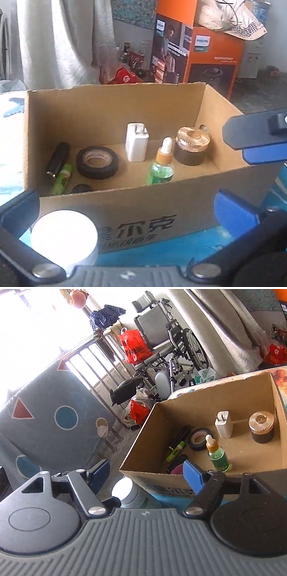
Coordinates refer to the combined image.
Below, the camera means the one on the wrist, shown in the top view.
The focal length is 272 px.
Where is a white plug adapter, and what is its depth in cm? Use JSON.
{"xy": [136, 142], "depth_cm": 43.7}
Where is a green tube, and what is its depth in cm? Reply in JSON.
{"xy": [63, 179], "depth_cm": 38.6}
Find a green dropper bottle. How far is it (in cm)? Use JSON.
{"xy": [161, 162], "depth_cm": 35.1}
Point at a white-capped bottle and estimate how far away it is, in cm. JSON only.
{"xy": [65, 239], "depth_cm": 20.1}
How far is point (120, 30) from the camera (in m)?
2.075
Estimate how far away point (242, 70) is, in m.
2.367
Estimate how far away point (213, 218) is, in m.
0.336
